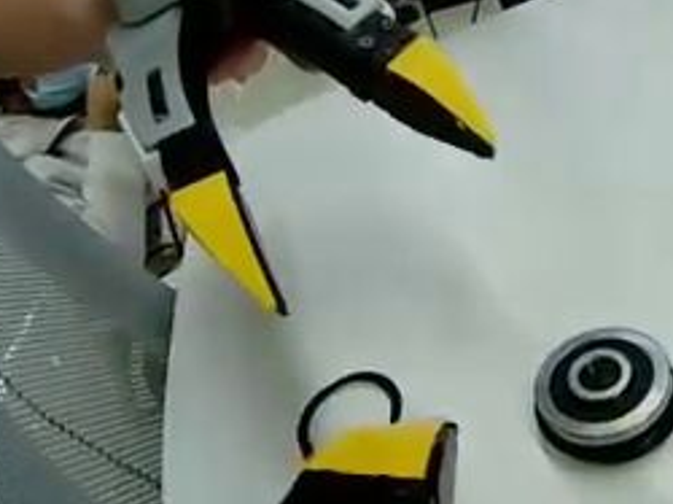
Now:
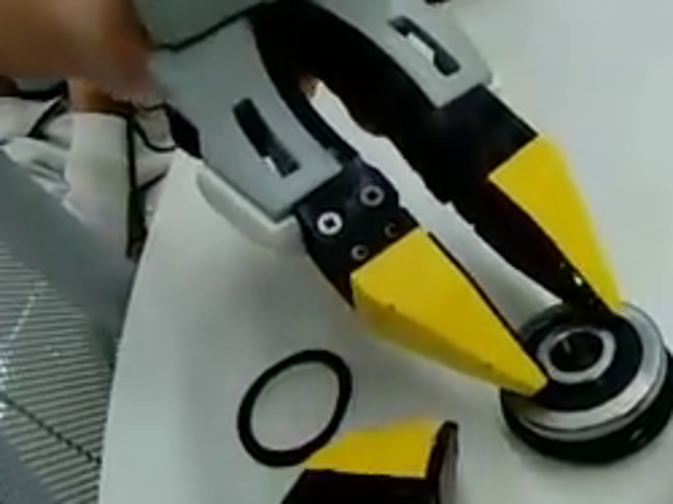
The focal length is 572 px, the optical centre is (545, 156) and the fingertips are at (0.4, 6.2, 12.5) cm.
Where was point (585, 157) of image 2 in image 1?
[596, 181]
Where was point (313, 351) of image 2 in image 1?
[365, 373]
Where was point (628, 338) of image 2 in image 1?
[642, 361]
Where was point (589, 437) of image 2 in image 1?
[605, 443]
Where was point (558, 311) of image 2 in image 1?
[585, 338]
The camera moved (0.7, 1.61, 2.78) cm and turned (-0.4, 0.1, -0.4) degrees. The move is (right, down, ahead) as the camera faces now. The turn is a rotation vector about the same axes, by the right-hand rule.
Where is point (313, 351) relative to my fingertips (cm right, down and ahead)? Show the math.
In image 1: (365, 373)
Lens distortion: large, but it has little effect on this depth
Without the rotation = (365, 373) rotated by (0.4, -0.1, 0.4) degrees = (363, 367)
Parallax in x = 363 - 313 = 50 px
Pixels from centre = 363 - 545 = -182 px
Depth = (focal length * move right - pixels from centre * move ahead) / parallax = (572 * 0.7 - (-182) * 2.78) / 50 = (400.4 - (-505.96)) / 50 = 906.36 / 50 = 18.1 cm
Right of the camera ≈ -8.1 cm
Down from the camera ≈ 6.8 cm
Offset = (right, down, depth) - fingertips = (-8.1, 6.8, 18.1) - (0.4, 6.2, 12.5) = (-8.5, 0.6, 5.6) cm
Between the fingers? no
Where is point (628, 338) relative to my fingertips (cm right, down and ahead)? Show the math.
In image 1: (642, 361)
Lens distortion: too large to triangulate
Estimated depth ≈ 13.3 cm
Right of the camera ≈ 2.0 cm
Down from the camera ≈ 4.4 cm
Offset = (right, down, depth) - fingertips = (2.0, 4.4, 13.3) - (0.4, 6.2, 12.5) = (1.6, -1.8, 0.8) cm
Between the fingers? maybe
